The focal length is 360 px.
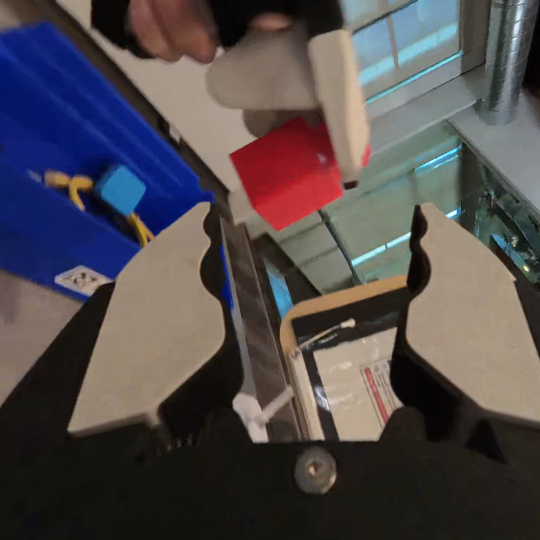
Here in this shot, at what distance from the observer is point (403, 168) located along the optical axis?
4.295 metres

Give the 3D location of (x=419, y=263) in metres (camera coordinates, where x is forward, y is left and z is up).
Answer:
(0.094, -0.042, 0.002)

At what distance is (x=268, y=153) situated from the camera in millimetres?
152

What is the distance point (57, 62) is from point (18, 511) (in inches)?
17.17

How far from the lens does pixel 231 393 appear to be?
8.4cm

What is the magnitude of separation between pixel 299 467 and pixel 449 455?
0.022 meters

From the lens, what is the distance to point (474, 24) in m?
2.774

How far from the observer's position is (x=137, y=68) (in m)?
2.588

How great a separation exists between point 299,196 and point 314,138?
0.084ft

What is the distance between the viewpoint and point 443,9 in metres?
2.678

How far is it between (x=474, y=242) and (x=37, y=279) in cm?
35.8

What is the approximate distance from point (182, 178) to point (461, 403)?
512 millimetres

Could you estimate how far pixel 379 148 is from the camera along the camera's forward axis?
3273 mm

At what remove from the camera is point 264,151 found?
0.153m

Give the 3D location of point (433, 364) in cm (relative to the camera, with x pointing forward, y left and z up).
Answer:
(6.8, -3.2, -1.8)

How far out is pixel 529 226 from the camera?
128.56 inches

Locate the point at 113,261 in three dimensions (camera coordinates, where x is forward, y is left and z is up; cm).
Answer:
(33.7, 13.2, 1.1)
